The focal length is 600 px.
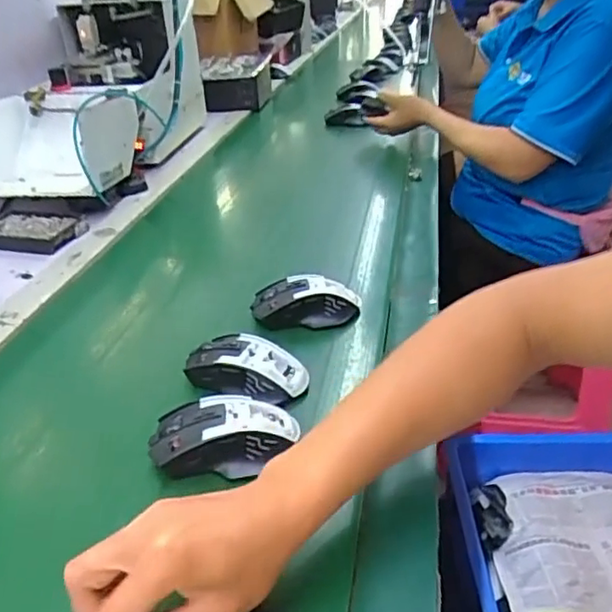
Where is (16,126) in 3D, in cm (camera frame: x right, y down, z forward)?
(-48.4, -30.1, 99.9)

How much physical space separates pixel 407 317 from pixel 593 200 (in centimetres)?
65.4

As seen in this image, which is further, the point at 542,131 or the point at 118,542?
the point at 542,131

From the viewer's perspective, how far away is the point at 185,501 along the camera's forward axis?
0.349m

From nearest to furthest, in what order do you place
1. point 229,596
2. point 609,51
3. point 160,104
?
point 229,596
point 609,51
point 160,104

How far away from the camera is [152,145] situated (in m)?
1.076

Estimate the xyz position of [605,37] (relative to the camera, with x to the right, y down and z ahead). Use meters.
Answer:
(0.451, -0.404, 0.899)

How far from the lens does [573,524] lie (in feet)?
2.774

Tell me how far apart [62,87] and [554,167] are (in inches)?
34.37

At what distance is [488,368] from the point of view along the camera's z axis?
1.311ft

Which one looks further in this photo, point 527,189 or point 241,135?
point 241,135

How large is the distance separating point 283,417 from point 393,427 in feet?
0.447

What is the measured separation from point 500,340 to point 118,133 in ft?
2.436

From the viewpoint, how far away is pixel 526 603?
73.8 centimetres

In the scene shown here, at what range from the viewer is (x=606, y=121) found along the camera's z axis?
963 millimetres

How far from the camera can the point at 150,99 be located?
1.059m

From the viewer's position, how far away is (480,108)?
1.076 meters

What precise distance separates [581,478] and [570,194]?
50.2cm

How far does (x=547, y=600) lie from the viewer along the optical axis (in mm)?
736

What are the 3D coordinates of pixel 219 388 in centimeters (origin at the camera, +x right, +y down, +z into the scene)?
(-7.8, 7.5, 54.3)

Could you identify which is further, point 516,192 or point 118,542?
point 516,192

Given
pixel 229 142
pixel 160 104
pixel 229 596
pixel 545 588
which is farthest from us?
pixel 229 142

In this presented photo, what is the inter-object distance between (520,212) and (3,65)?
95.0 cm
